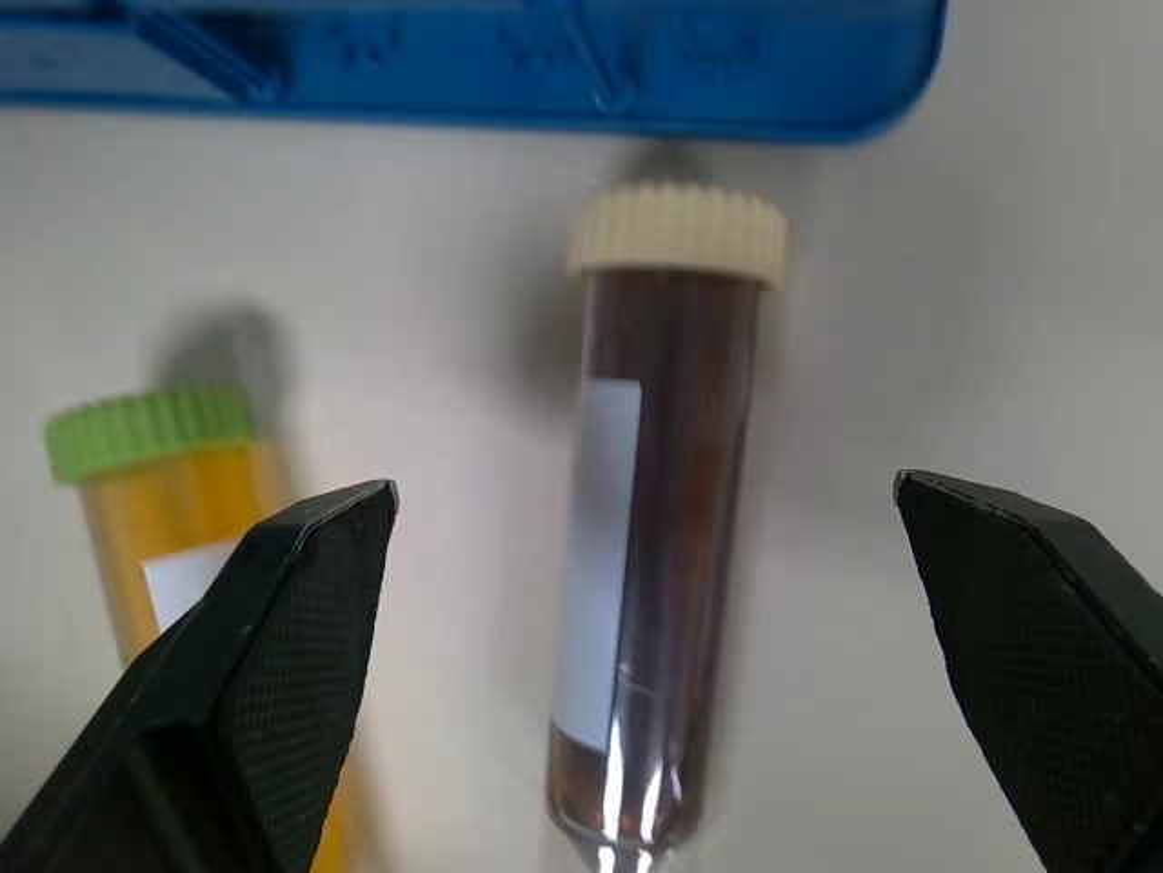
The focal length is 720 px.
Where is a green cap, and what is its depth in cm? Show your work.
Pixel: (102, 437)
Opposite edges: (49, 450), (248, 406)
Apparent size = √((248 − 49)² + (450 − 406)²) = 204 px
Real size ≈ 3.7 cm
Depth = focal length × real size ÷ apparent size = 720 × 3.7 ÷ 204 = 13.1 cm
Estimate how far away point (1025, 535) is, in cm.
7.2
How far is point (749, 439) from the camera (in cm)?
13.8
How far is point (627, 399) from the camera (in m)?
0.118
